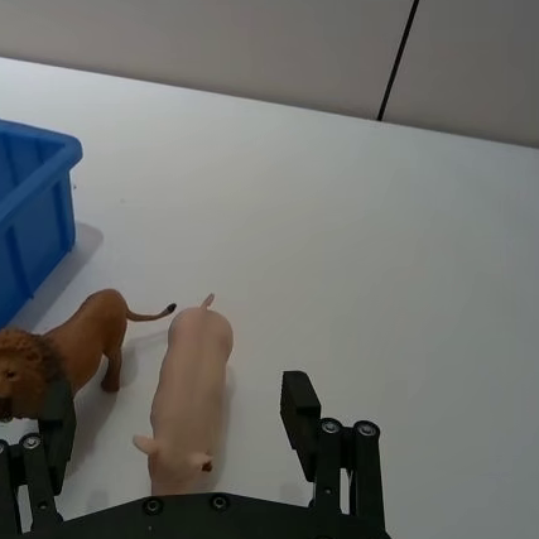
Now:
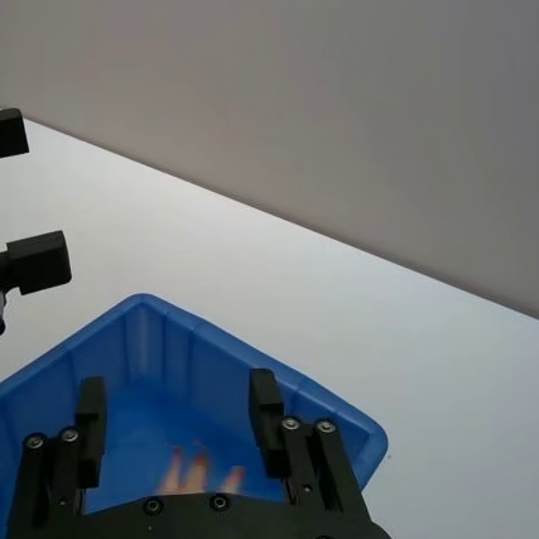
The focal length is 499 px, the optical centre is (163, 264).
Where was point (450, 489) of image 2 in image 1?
[170, 209]
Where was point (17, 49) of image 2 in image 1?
out of view
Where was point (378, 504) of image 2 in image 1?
[111, 231]
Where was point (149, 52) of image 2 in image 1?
out of view
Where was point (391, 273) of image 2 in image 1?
[137, 86]
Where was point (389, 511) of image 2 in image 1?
[120, 233]
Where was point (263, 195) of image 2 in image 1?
[17, 44]
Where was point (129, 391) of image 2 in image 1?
out of view
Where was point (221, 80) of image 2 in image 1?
out of view
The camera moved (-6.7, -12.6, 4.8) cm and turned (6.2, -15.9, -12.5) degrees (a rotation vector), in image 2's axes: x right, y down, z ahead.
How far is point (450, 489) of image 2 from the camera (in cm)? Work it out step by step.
In image 1: (170, 209)
Lens distortion: small
Without the rotation = (170, 209) rotated by (-6.2, 15.9, 12.5) degrees = (318, 280)
Disparity in y = 280 - 489 = -209 px
Pixels from centre = 280 - 264 = 16 px
Depth = (focal length * move down - pixels from centre * move ahead) / disparity = (499 * (-12.6) - 16 * 4.8) / (-209) = (-6287.4 - 76.8) / (-209) = -6364.2 / (-209) = 30.5 cm
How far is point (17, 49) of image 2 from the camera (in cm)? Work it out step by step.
In image 1: out of view, so can't triangulate
Estimated depth ~ 77.8 cm
